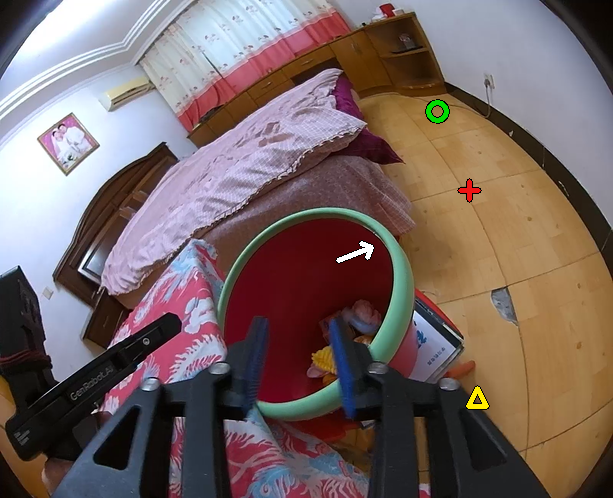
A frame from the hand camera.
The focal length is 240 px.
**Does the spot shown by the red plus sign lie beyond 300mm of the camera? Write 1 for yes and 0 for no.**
1

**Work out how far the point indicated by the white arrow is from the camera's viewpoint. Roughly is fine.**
284mm

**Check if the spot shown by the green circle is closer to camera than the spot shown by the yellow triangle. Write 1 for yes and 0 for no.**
0

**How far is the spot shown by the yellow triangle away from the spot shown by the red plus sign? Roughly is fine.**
789mm

